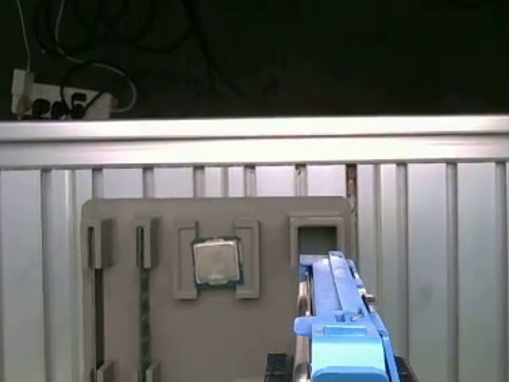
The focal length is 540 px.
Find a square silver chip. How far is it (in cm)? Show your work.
Location: (216, 254)
Opposite edges: (216, 237), (218, 284)
Apparent size = √((218 - 216)² + (284 - 237)²) = 47 px
Physical size ≈ 3.6 cm
Depth = focal length × physical size / apparent size = 540 × 3.6 / 47 = 41.4 cm
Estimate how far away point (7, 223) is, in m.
0.415
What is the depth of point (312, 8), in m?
1.249
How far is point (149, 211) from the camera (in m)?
0.409
